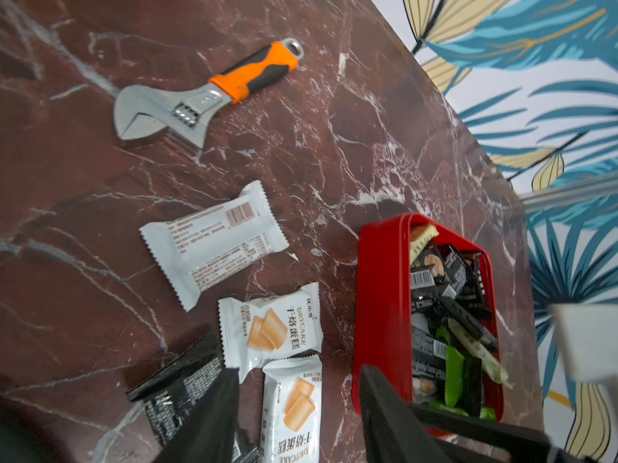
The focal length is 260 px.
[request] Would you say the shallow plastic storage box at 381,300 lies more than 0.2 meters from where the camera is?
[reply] Yes.
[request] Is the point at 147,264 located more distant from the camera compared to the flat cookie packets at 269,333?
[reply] No.
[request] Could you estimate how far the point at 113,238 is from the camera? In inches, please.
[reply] Approximately 6.1 inches.
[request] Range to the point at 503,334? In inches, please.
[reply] Approximately 19.1 inches.
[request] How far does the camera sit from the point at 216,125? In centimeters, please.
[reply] Approximately 20.9 centimeters.
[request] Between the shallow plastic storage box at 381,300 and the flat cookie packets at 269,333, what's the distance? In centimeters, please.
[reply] Approximately 11.1 centimeters.
